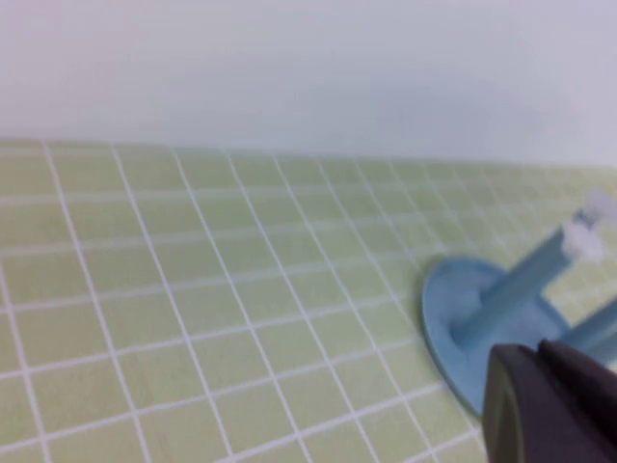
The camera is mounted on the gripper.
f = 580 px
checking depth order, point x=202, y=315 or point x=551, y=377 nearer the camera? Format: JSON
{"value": "point x=551, y=377"}
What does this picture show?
A round blue base with upright blue posts tipped in white stands on a light surface marked with a grid of white lines, with a dark gripper part at the lower right.
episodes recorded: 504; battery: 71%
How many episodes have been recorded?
504 episodes have been recorded.
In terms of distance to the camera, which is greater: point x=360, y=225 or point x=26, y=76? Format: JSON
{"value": "point x=360, y=225"}
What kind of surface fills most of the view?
A pale greenish surface with white grid lines
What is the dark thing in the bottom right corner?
It looks like part of the gripper.
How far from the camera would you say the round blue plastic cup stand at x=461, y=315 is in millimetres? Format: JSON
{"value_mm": 509}
